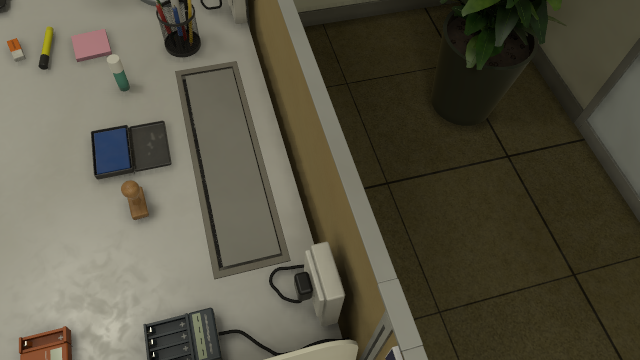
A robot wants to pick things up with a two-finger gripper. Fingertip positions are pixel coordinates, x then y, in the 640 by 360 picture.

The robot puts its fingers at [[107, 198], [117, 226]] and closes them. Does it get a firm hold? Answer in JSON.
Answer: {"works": false, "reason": "misses"}

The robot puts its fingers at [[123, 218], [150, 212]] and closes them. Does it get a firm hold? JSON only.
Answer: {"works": false, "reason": "misses"}

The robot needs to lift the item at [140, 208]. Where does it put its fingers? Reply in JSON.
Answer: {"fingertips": [[118, 198], [147, 191]]}

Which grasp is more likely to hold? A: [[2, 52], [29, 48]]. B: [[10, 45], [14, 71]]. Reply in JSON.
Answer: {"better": "A", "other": "finger_hits_object"}

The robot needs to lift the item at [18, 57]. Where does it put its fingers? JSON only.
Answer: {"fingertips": [[5, 54], [27, 47]]}

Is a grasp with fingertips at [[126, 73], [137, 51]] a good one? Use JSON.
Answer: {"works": false, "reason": "slips"}

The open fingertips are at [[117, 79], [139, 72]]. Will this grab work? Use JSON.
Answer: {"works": false, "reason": "slips"}

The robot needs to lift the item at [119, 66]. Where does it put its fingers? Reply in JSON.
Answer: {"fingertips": [[106, 72], [128, 66]]}

